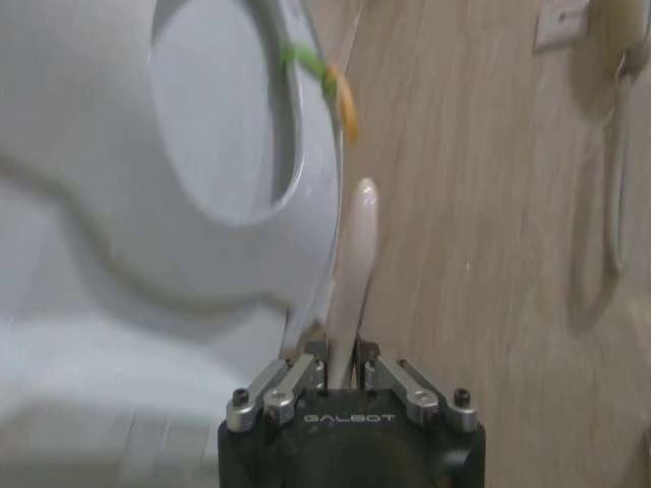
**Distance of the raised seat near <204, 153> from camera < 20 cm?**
no

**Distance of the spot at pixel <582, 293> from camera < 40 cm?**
no

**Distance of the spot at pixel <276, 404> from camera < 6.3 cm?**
no

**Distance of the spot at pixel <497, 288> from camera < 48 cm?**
no

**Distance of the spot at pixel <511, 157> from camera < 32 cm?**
no

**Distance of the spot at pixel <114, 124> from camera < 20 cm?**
no

